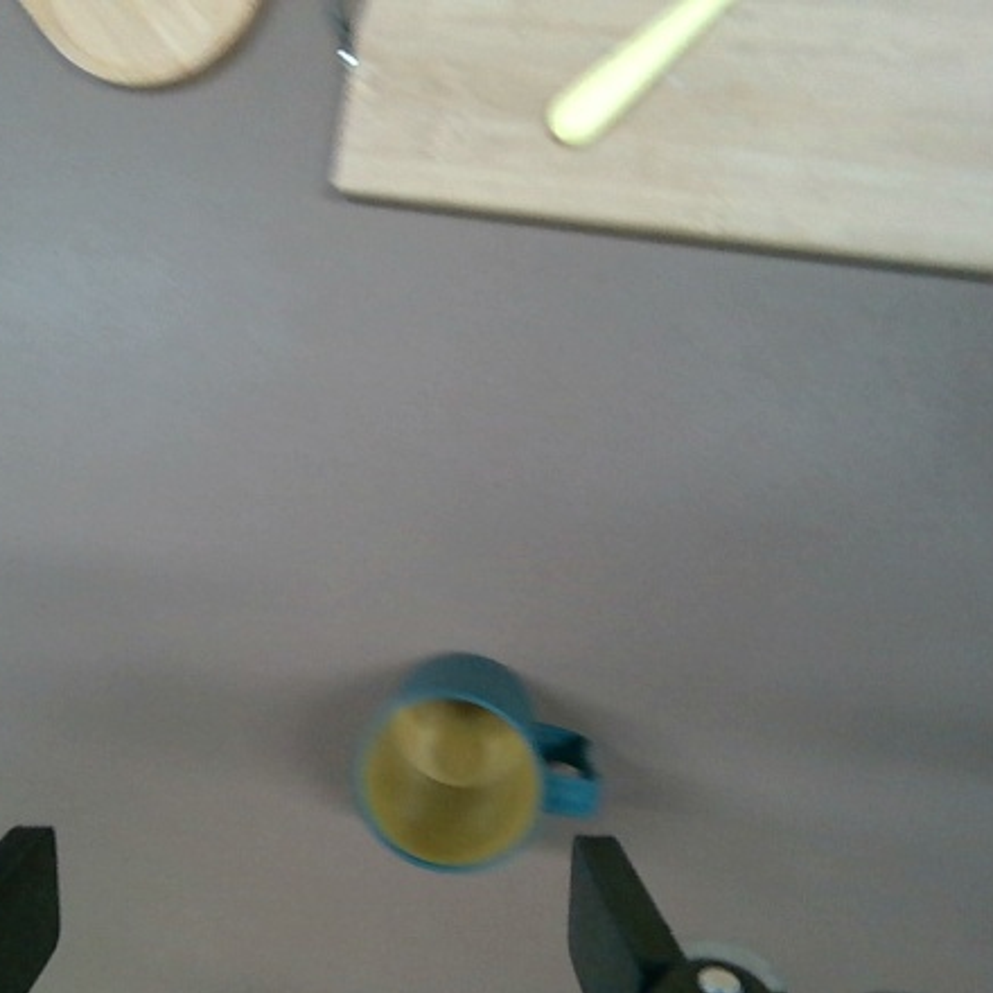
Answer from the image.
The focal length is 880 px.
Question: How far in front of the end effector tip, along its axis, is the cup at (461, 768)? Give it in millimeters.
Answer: Approx. 265 mm.

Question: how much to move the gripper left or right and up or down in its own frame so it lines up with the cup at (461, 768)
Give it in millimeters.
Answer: Move the gripper 55 mm to the right and 69 mm down.

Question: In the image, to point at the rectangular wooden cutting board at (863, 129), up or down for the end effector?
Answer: Needs to go up.

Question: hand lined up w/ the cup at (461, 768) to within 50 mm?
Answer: nope

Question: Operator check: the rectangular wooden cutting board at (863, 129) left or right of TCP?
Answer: Should be right.

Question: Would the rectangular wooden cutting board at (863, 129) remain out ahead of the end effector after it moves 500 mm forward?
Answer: nope

